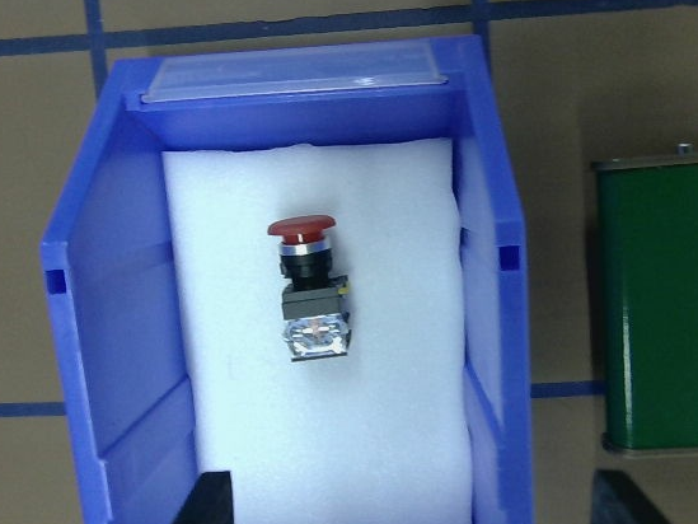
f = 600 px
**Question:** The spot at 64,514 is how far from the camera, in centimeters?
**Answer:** That's 43.8 centimeters.

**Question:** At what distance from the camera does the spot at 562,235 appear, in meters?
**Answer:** About 0.373 meters.

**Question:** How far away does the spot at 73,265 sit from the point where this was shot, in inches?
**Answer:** 10.4 inches or so.

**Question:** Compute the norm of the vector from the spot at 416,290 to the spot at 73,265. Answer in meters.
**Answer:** Roughly 0.183 meters in a straight line.

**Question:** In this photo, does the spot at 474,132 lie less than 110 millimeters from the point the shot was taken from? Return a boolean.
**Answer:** false

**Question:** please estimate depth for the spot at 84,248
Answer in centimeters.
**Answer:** It's roughly 27.3 centimeters from the lens.

